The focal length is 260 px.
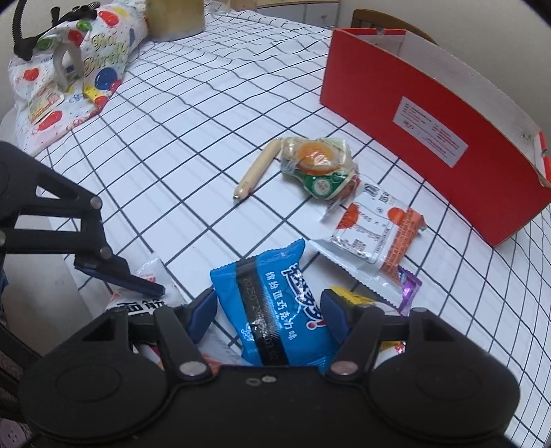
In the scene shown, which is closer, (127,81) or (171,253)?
(171,253)

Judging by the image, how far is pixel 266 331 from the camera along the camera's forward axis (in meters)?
0.129

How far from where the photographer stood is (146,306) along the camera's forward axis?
130 mm

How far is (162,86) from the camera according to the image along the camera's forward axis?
31.3cm

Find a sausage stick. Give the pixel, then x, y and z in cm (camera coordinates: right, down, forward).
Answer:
(257,172), at (-1.1, -5.5, 22.1)

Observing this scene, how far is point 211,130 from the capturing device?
0.259m

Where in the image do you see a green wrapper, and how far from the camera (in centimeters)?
[320,165], 19.9 centimeters

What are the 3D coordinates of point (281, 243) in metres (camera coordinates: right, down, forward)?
(0.009, 0.006, 0.197)

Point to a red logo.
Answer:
[151,280]

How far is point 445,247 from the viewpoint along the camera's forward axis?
203mm

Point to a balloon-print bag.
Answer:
[69,79]

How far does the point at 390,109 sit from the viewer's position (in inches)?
8.70

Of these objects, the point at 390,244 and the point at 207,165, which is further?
the point at 207,165

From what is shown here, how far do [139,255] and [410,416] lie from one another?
20.0 cm

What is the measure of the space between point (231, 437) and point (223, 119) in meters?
0.293

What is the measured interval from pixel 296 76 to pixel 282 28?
0.291m

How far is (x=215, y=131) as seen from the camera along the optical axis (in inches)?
10.18

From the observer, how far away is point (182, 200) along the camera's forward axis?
0.213 meters

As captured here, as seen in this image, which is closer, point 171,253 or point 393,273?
point 393,273

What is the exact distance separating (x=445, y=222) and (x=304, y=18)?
991mm

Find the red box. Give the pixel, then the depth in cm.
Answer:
[430,128], 19.6 cm

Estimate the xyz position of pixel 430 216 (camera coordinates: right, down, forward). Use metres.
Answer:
(0.159, -0.018, 0.219)

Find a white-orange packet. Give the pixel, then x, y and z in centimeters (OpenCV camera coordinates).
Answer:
(375, 234), at (7.5, 0.0, 17.0)
